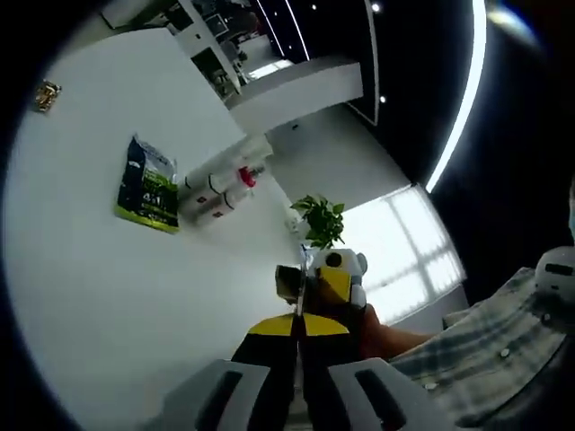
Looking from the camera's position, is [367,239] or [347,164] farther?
[347,164]

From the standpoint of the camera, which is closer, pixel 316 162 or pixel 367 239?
pixel 367 239

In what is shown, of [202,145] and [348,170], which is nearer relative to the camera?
[202,145]

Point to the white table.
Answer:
(108, 297)

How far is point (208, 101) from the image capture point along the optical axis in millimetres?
607

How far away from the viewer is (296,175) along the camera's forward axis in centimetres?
299.5

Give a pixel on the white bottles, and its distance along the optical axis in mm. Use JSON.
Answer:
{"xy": [216, 186], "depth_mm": 270}

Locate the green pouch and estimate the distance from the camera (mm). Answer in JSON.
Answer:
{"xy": [145, 186], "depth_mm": 208}

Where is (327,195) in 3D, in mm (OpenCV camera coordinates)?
(469, -484, 2782)

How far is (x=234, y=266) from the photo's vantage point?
1.277 ft

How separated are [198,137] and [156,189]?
0.282 metres

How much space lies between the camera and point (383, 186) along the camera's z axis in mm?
2622

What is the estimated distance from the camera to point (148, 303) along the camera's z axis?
156 millimetres

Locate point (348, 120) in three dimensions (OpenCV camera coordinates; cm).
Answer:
(100.0, -205.4, 313.6)

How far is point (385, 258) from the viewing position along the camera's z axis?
2339 millimetres

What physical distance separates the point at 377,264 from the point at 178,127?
8.307ft

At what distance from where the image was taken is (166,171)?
26.4cm

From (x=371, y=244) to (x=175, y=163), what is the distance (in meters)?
2.508

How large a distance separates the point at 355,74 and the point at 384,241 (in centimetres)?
254.5

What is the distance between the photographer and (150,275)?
17.7 cm
